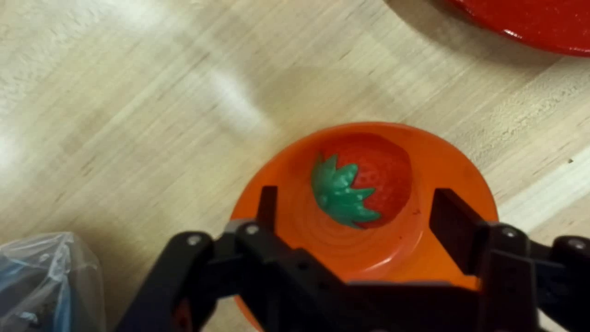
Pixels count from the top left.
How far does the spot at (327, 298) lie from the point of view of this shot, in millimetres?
80mm.
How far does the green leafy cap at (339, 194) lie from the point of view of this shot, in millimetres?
159mm.
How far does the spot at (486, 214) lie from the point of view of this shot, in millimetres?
161mm.
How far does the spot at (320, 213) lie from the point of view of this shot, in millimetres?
188mm.
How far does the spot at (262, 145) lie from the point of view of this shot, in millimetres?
179mm.
